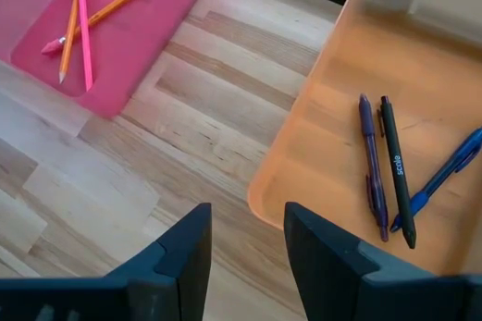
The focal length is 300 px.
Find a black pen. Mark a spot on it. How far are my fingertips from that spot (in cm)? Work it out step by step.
Where the fingertips would meet: at (251, 215), depth ~ 10.9 cm
Black pen: at (385, 113), depth ~ 29.1 cm
Ahead = object depth - fingertip depth = 29.1 - 10.9 = 18.2 cm
Right of the fingertips ~ 14.8 cm
Down from the fingertips ~ -6.8 cm
Straight-line distance = sqrt(ahead**2 + right**2 + down**2) = sqrt(18.2**2 + 14.8**2 + (-6.8)**2) = 24.4 cm
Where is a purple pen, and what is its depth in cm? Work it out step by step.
Position in the image: (375, 186)
Opposite edges: (360, 94), (383, 240)
Size in pixels = sqrt((383 - 360)**2 + (240 - 94)**2) = 148 px
Real size ~ 14.0 cm
Distance = focal length * real size / size in pixels = 300 * 14.0 / 148 = 28.4 cm
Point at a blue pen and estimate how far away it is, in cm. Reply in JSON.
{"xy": [464, 154], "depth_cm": 27.4}
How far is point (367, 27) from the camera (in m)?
0.323
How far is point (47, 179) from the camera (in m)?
0.316
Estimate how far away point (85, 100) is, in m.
0.335
